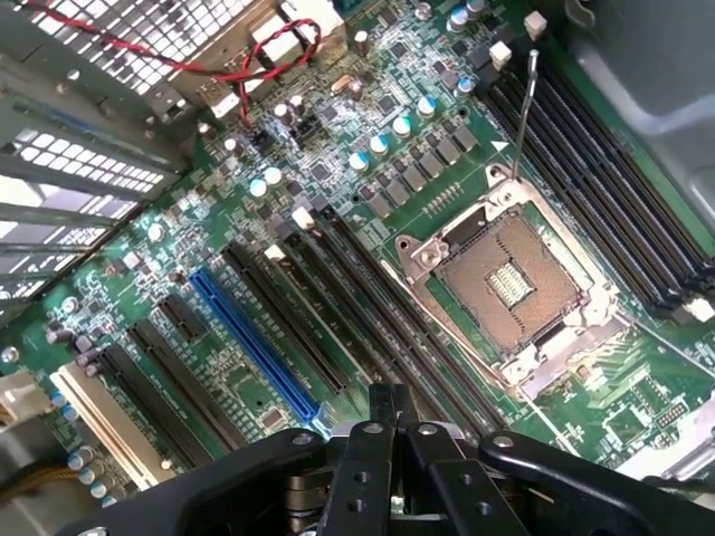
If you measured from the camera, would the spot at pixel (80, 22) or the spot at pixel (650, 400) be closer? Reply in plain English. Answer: That would be the spot at pixel (80, 22).
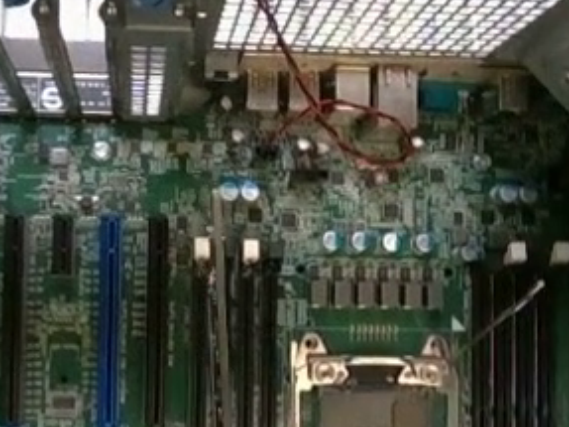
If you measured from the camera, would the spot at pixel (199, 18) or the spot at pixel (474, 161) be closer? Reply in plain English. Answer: That would be the spot at pixel (199, 18).
